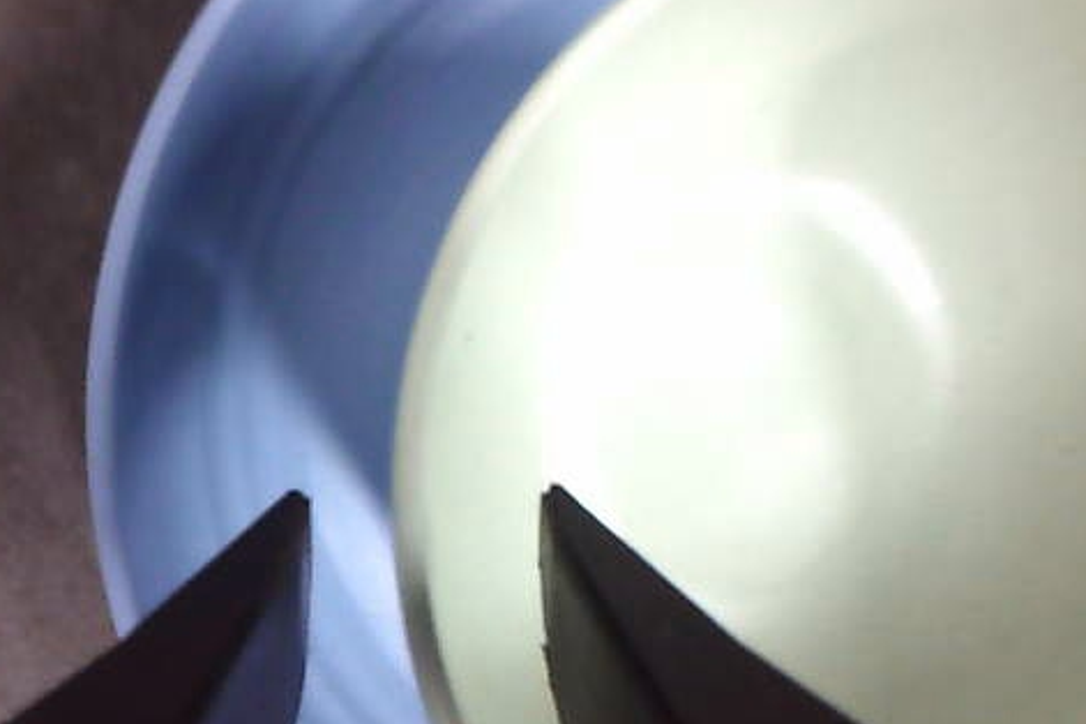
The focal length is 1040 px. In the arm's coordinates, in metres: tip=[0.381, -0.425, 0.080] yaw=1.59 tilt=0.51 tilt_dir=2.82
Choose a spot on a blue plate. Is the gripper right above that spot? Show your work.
Blue plate: pixel (344, 81)
Where the gripper would land: (438, 520)
Error right in the image: about -0.008 m
Error up in the image: about 0.062 m
Image right, in the arm's axes = (cos(yaw), sin(yaw)) = (cos(1.59), sin(1.59)) = (-0.019, 1.000)
Image up, in the arm's axes = (-sin(yaw), cos(yaw)) = (-1.000, -0.019)
Move = error right * image right + error up * image up = -0.008 * (-0.019, 1.000) + 0.062 * (-1.000, -0.019) = (-0.062, -0.009) m
Goal = tip + move = (0.381, -0.425) + (-0.062, -0.009) = (0.319, -0.434) m
Length of the move = sqrt((-0.062)^2 + (-0.009)^2) = 0.063 m
Lined up (within 0.02 m)? 0.063 >= 0.02, so no
